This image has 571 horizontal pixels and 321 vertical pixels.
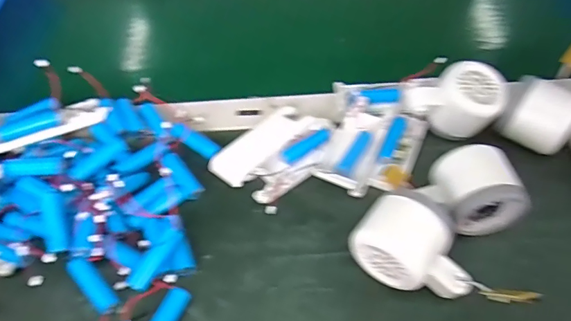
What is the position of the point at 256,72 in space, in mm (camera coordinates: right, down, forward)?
(-61, -182, 920)

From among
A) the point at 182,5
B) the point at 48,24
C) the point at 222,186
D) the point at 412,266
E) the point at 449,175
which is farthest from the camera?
the point at 182,5

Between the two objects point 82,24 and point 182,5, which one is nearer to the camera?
point 82,24

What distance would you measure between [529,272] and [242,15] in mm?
695

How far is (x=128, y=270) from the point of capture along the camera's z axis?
330 mm

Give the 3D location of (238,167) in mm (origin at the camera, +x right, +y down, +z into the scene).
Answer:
(-42, 6, 394)

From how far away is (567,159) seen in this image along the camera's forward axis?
402 millimetres

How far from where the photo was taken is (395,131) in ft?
1.371

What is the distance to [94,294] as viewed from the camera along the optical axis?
33.3 centimetres

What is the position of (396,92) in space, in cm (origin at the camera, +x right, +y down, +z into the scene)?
(11.0, -6.8, 44.3)

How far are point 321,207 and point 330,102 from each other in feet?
0.395

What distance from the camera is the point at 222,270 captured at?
0.350m

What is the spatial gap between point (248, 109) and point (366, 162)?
0.138 meters

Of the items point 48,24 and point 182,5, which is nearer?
point 48,24

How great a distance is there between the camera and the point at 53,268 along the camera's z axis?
350 millimetres

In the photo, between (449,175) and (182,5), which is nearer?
(449,175)

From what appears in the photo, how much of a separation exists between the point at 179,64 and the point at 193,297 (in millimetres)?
610

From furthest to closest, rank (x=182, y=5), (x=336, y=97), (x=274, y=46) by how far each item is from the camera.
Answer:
(x=274, y=46) → (x=182, y=5) → (x=336, y=97)

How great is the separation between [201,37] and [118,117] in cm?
46.4

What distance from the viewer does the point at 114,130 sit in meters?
0.422

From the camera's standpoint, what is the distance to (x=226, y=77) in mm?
902

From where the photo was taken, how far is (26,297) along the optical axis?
1.120 feet

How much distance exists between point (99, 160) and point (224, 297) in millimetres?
169
